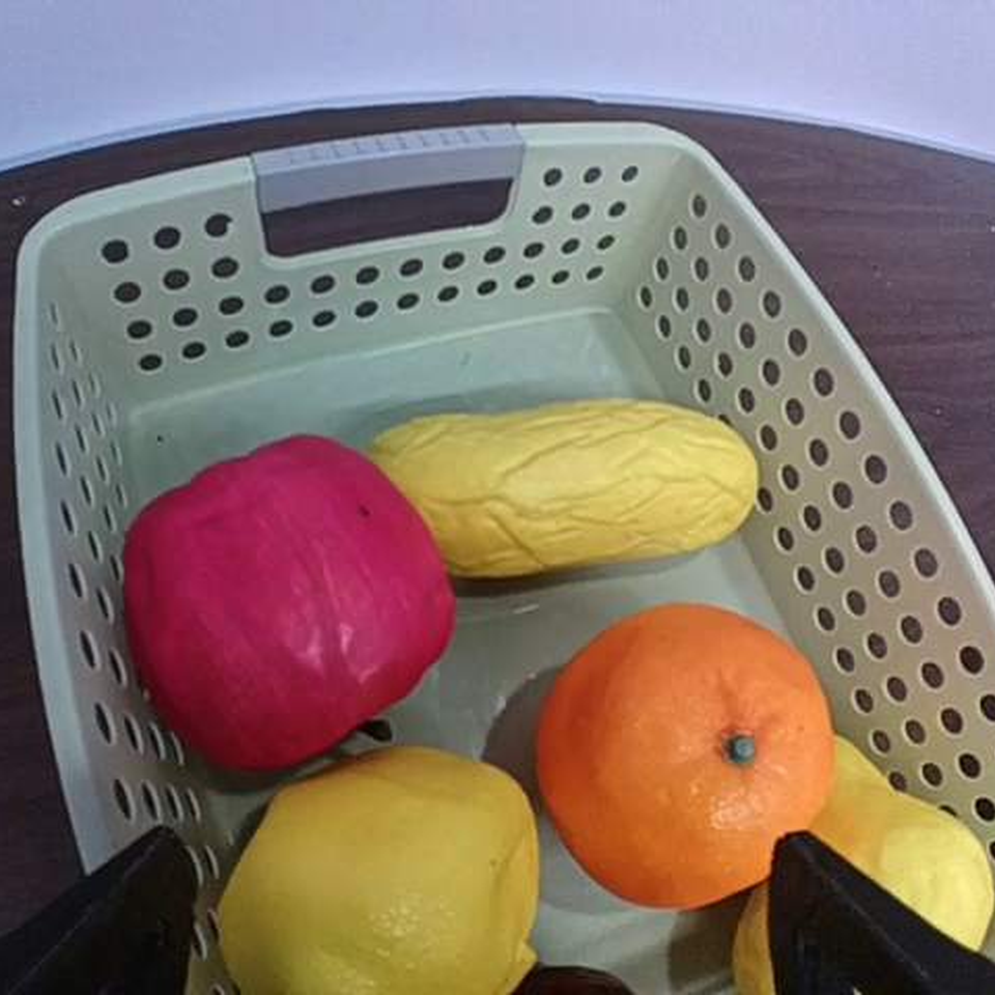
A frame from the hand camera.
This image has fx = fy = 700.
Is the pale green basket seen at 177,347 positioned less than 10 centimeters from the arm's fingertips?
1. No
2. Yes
1. No
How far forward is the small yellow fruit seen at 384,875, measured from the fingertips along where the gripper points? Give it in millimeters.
12 millimeters
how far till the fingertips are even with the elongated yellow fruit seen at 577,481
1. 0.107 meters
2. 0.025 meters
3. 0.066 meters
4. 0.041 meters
1. 0.107 meters
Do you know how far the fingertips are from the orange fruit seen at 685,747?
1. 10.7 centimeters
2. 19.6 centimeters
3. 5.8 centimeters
3. 5.8 centimeters
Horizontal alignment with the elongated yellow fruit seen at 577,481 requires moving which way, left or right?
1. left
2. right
2. right
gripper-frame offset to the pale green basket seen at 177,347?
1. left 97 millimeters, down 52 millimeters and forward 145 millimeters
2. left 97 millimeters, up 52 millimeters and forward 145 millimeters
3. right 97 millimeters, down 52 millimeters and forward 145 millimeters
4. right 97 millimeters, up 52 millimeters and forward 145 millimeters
2. left 97 millimeters, up 52 millimeters and forward 145 millimeters
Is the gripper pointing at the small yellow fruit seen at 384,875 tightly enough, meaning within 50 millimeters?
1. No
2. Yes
2. Yes
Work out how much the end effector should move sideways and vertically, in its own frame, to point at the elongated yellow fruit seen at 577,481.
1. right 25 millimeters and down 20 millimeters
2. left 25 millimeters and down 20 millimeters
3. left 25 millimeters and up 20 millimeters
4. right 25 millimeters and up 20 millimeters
4. right 25 millimeters and up 20 millimeters
